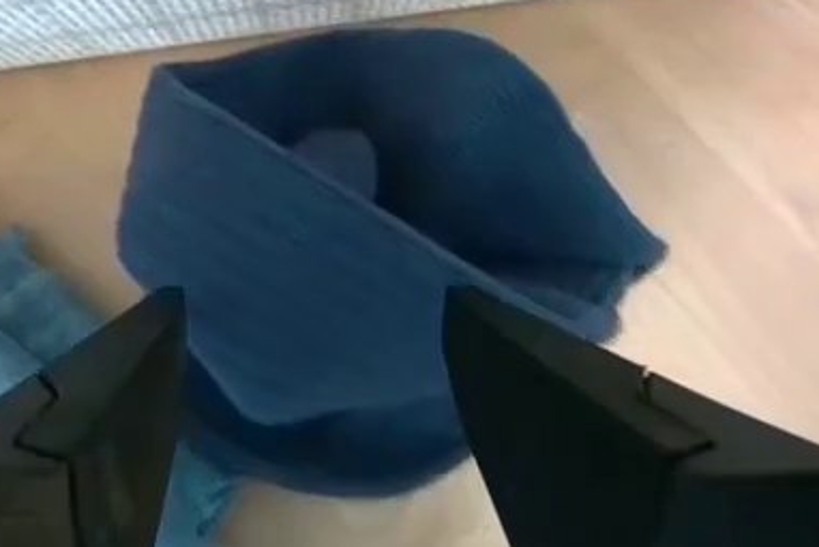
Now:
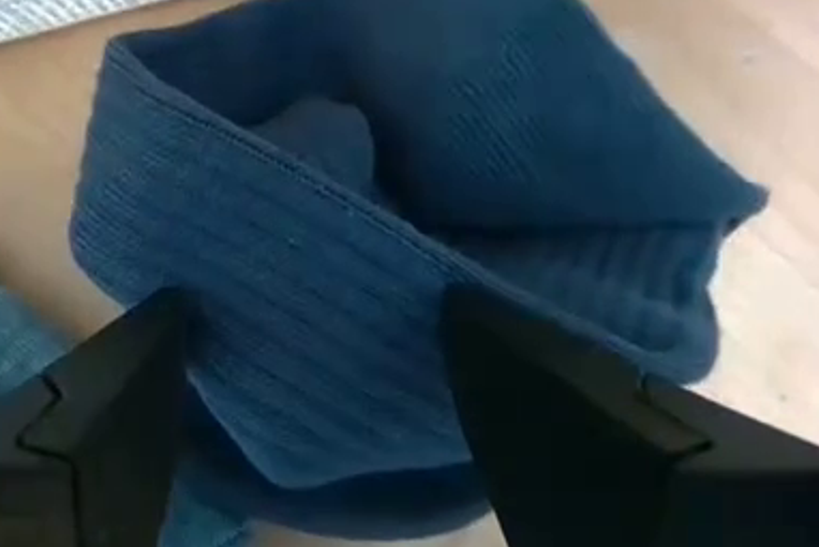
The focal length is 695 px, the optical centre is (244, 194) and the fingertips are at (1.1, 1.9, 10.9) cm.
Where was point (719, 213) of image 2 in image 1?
[629, 258]
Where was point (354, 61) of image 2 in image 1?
[367, 100]
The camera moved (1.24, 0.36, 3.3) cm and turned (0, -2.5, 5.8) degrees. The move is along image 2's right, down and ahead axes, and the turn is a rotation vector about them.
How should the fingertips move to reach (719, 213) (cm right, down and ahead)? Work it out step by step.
Same point in image 1: (629, 258)
Lens distortion: small
With the camera's turn undone = (629, 258) rotated by (0, 2.5, -5.8) degrees = (674, 218)
Parallax in x = 674 - 719 = -45 px
Pixels from centre = 674 - 244 = 430 px
Depth = (focal length * move right - pixels from centre * move ahead) / parallax = (695 * 1.24 - 430 * 3.3) / (-45) = (861.8 - 1419) / (-45) = -557.2 / (-45) = 12.4 cm
Right of the camera = (x - centre x) * depth / focal length = (719 - 244) * 12.4 / 695 = 8.5 cm
Down from the camera = (y - centre y) * depth / focal length = (213 - 194) * 12.4 / 695 = 0.3 cm
From the fingertips = (right, down, depth) - fingertips = (8.5, 0.3, 12.4) - (1.1, 1.9, 10.9) = (7.4, -1.6, 1.5) cm
Would closing now pinch that exact spot? no
